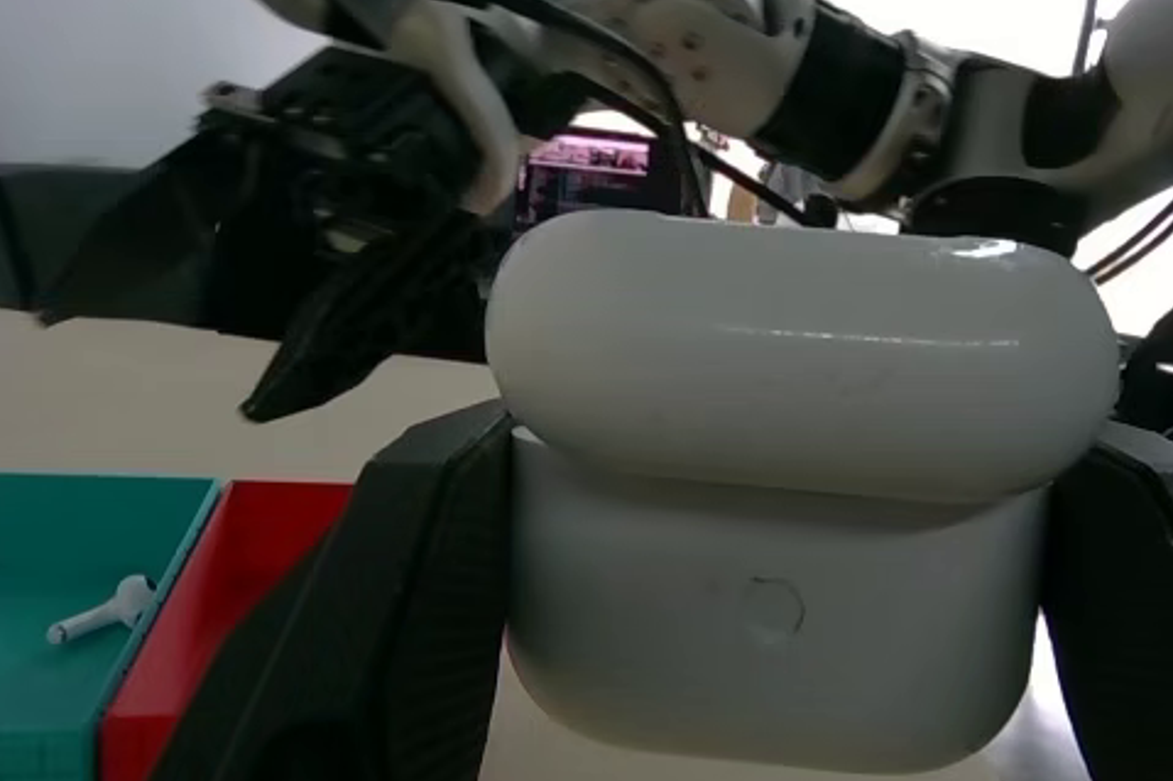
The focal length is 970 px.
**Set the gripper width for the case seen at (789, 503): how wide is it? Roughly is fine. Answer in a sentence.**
Width-wise, the case seen at (789, 503) comes in at 0.05 m.

